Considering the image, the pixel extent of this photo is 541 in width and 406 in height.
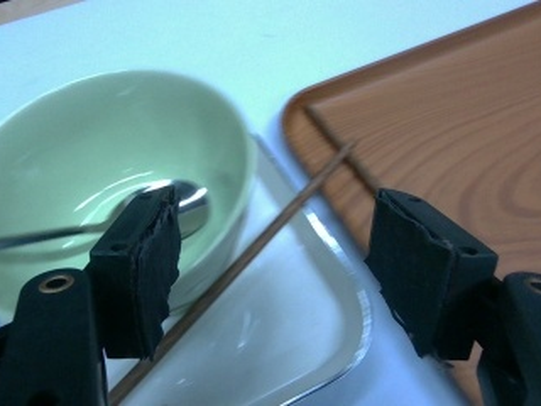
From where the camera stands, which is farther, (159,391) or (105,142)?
(105,142)

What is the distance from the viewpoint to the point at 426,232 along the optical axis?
0.267ft

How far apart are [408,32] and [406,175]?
144 millimetres

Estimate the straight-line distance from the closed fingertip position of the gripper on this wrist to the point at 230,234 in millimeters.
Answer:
18

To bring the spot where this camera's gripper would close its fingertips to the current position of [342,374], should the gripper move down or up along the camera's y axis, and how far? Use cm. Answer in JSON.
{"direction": "down", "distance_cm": 6.0}

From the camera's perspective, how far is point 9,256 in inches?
5.61

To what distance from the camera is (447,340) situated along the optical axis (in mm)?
79

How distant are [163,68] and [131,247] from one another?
242 millimetres

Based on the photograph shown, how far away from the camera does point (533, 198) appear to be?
0.657ft

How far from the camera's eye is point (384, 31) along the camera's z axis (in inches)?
11.54

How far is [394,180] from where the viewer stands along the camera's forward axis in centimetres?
20.9

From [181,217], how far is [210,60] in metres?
0.160

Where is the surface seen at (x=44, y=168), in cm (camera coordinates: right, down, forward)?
(-10.8, -1.7, 16.8)

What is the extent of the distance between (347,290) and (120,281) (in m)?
0.118

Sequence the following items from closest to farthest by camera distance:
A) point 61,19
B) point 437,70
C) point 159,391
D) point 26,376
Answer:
1. point 26,376
2. point 159,391
3. point 437,70
4. point 61,19

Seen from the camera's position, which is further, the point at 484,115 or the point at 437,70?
the point at 437,70

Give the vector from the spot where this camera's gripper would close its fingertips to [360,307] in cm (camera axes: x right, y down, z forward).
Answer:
(3.7, 3.6, 4.3)

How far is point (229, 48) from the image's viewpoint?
0.948 feet

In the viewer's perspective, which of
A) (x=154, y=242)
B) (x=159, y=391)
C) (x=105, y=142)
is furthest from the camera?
(x=105, y=142)

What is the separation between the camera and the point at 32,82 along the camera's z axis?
0.274m

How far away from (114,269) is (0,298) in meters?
0.083

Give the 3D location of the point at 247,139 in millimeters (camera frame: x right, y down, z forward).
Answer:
(-9, -25, 144)

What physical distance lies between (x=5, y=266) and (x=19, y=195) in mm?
36

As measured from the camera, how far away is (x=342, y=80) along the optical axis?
244mm

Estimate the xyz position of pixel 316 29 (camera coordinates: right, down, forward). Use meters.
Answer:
(0.037, -0.139, 0.298)

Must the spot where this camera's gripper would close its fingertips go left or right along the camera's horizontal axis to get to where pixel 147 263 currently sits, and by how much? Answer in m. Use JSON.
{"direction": "left", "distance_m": 0.026}

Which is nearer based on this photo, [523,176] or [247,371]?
[247,371]
